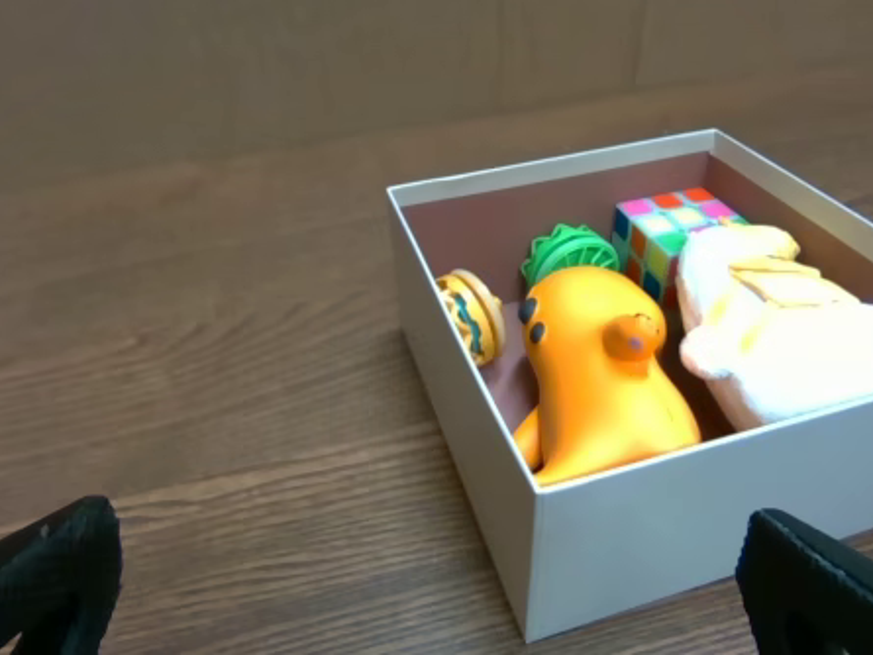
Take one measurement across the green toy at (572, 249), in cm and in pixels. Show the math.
Actual size ≈ 4.4 cm
Edges: (528, 258), (609, 243)
Size in pixels = √((609 − 528)² + (258 − 243)²) = 82 px
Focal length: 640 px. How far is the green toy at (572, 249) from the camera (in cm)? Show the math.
Depth = focal length × actual size / size in pixels = 640 × 4.4 / 82 = 34.3 cm
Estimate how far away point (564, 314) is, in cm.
28.5
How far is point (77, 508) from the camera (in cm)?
8.6
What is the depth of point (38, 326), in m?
0.396
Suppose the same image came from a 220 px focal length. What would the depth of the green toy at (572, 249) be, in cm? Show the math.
Depth = focal length × actual size / size in pixels = 220 × 4.4 / 82 = 11.8 cm
